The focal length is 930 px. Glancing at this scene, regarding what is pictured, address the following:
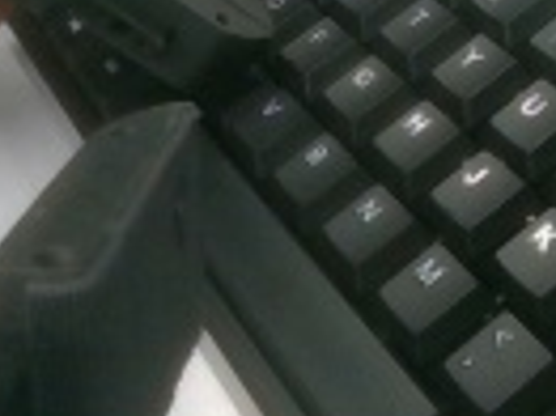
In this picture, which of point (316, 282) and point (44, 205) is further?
point (316, 282)

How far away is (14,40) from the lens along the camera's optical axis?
0.920 ft

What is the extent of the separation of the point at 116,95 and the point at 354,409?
0.344 ft

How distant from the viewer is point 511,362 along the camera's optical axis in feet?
0.486

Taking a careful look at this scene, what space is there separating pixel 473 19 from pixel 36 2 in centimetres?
9.3

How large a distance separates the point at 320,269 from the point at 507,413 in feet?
0.164

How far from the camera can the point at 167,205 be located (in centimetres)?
8.5

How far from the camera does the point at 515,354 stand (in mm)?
148

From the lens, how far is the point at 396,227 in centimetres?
17.1

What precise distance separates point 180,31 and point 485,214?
0.080 metres

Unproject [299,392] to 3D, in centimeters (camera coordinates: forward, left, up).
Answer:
(16.5, -0.4, -3.2)

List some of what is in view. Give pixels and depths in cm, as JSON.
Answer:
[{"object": "keys", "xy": [532, 125], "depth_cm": 17.2}]

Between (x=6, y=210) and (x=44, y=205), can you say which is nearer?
(x=44, y=205)

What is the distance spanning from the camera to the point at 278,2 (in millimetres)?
220

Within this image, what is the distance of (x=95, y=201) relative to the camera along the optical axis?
0.259ft

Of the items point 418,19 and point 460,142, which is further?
point 418,19

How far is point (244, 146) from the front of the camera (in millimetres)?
199

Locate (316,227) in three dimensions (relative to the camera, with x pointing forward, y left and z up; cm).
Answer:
(18.3, -0.8, -0.3)
